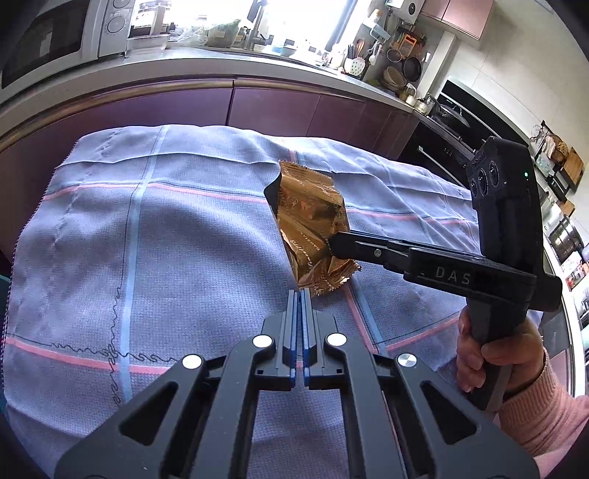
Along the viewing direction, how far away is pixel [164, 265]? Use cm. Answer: 13.5 centimetres.
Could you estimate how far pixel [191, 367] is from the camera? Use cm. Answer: 6.2 centimetres.
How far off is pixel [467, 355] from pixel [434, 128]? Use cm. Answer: 160.8 centimetres.
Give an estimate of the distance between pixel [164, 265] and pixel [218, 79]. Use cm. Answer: 47.7 centimetres.
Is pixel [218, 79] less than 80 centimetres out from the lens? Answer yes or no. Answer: Yes.
